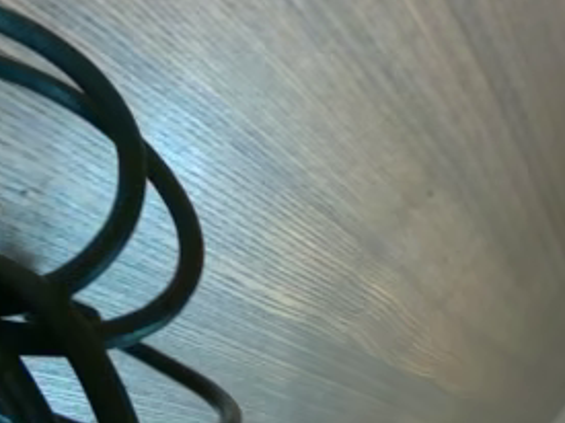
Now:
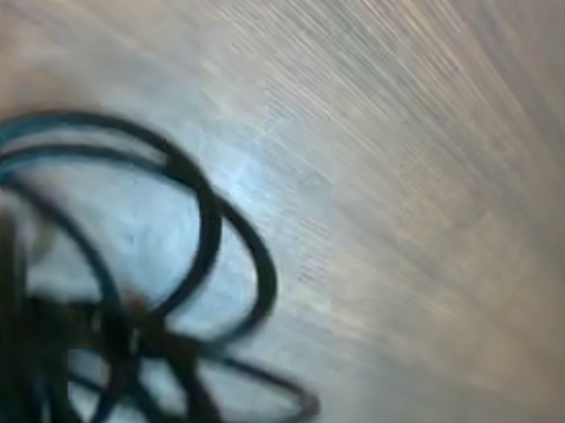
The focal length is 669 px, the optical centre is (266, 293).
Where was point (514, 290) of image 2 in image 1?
[458, 275]
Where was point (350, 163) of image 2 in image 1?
[293, 122]
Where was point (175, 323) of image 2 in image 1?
[79, 291]
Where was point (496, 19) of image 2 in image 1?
out of view
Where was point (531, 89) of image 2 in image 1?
[496, 60]
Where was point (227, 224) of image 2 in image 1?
[145, 181]
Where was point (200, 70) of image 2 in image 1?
out of view
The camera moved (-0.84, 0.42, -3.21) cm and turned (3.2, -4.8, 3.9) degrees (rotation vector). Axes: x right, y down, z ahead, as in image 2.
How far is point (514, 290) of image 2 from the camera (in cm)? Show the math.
Match in image 1: (458, 275)
Lens distortion: small
With the camera's turn undone = (458, 275) rotated by (-3.2, 4.8, -3.9) degrees = (520, 297)
Parallax in y = 297 - 290 = 7 px, too small to triangulate
Estimated depth ≈ 44.1 cm
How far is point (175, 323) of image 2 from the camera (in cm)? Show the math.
Match in image 1: (79, 291)
Lens distortion: small
With the camera's turn undone = (79, 291) rotated by (-3.2, 4.8, -3.9) degrees = (139, 339)
Parallax in x = 139 - 175 = -36 px
Pixels from centre = 139 - 266 = -127 px
Depth = (focal length * move right - pixels from centre * move ahead) / parallax = (669 * (-0.84) - (-127) * (-3.21)) / (-36) = (-561.96 - 407.67) / (-36) = -969.63 / (-36) = 26.9 cm
